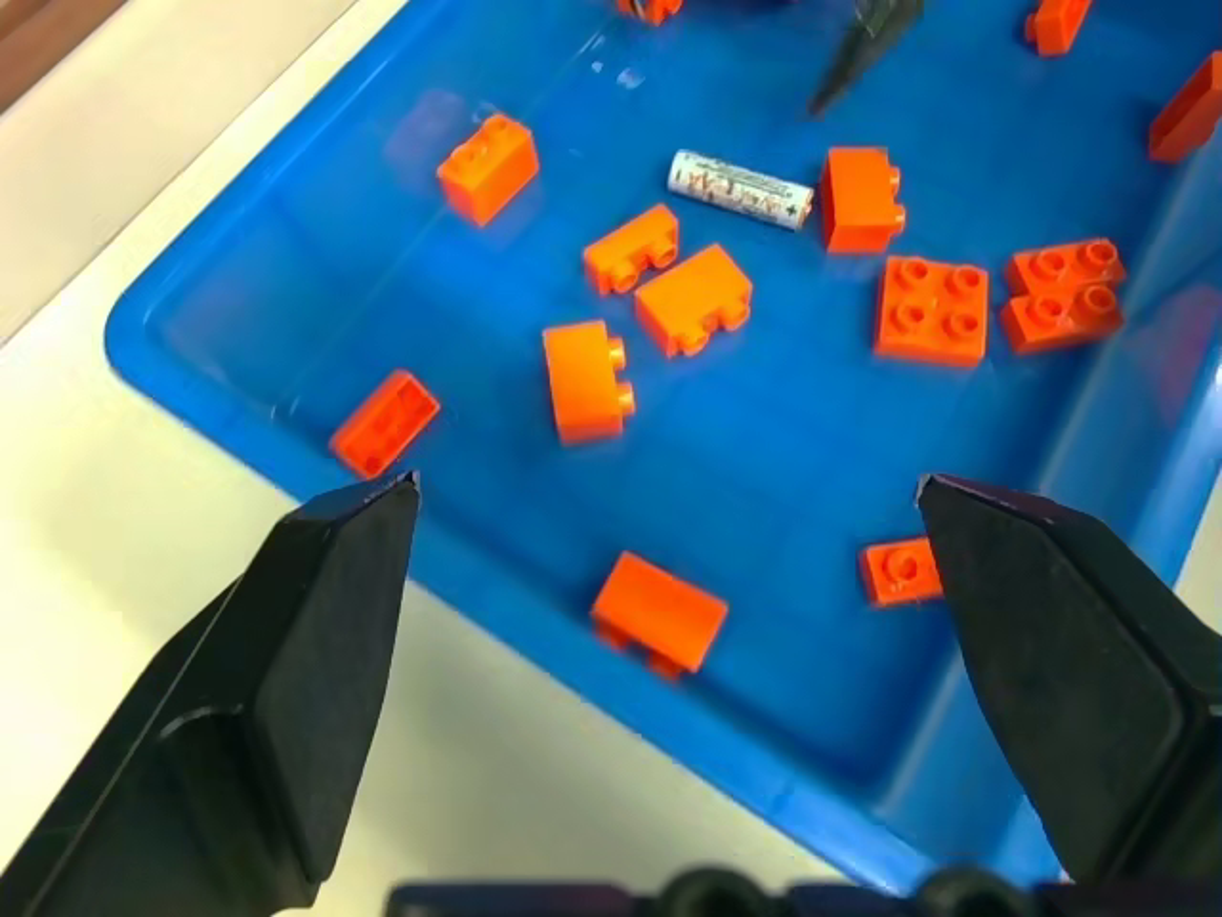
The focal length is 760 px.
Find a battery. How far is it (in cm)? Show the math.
Pixel: (697, 176)
Endpoints: (671, 170), (810, 211)
Apparent size = sqrt((810 - 671)^2 + (211 - 170)^2) = 145 px
Real size ≈ 4.5 cm
Depth = focal length * real size / apparent size = 760 * 4.5 / 145 = 23.6 cm
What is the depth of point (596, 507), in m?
0.211
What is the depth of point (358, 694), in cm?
7.9
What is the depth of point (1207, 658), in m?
0.060
